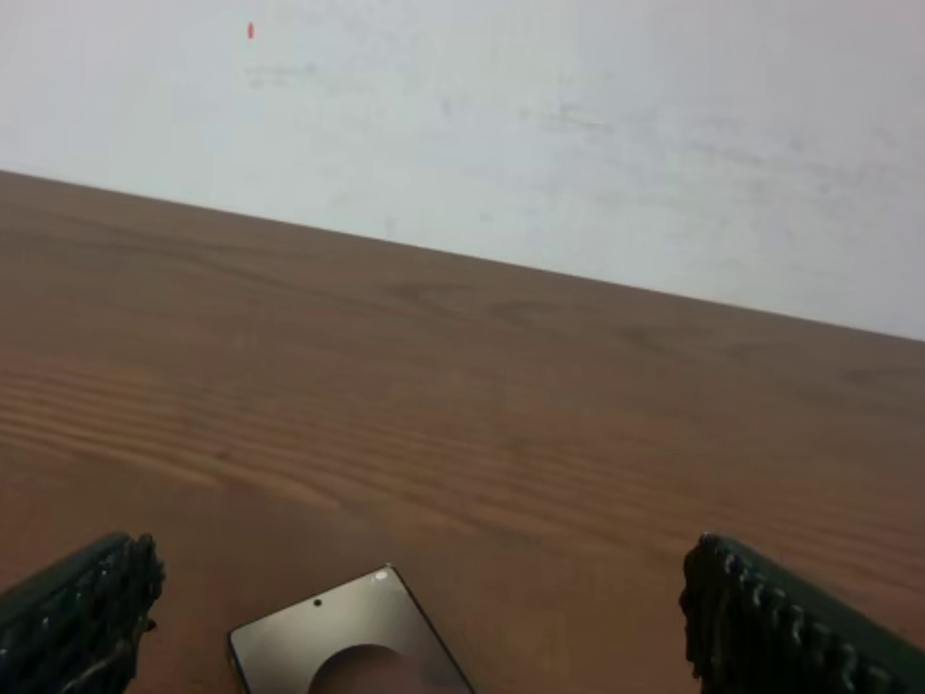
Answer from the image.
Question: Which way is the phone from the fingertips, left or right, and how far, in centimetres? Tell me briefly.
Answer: For the phone: 2.8 centimetres to the left.

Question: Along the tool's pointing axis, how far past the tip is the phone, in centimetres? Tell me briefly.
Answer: 9.9 centimetres forward.

